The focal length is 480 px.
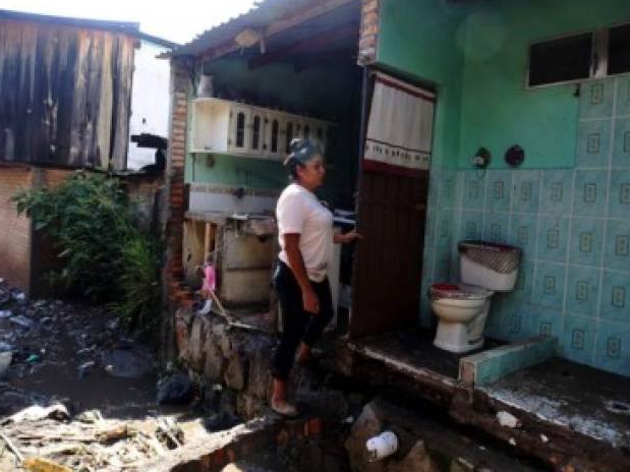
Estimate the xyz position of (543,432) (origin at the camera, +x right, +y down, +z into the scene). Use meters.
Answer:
(1.46, 1.25, 3.01)

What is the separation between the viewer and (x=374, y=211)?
4.46m

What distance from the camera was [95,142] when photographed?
36.7 feet

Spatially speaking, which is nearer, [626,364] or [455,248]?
[626,364]

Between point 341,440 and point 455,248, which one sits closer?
point 341,440

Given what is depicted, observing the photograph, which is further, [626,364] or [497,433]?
[626,364]

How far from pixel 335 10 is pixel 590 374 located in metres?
4.19

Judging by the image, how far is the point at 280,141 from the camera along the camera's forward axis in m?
7.13

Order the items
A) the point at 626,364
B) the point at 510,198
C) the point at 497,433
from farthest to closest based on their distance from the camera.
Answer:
the point at 510,198
the point at 626,364
the point at 497,433

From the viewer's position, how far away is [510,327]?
4.66m

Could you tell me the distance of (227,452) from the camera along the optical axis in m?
3.76

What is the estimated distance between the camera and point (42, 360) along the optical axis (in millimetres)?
6906

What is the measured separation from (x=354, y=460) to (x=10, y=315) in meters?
7.46

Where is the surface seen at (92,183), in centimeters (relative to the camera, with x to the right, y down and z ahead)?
(-424, -102, 948)

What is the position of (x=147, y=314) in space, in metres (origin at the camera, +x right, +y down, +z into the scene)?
(-2.55, 1.20, 7.58)

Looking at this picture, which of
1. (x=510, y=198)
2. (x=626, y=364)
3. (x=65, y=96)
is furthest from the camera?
(x=65, y=96)

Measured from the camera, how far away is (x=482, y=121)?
4.88 meters

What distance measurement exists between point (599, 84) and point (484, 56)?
123cm

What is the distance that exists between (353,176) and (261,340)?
11.6 feet

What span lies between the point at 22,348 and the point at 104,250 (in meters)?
2.17

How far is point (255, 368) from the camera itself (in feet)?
17.1

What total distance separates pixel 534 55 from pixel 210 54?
4.19m

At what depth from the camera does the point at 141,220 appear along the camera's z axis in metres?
8.79
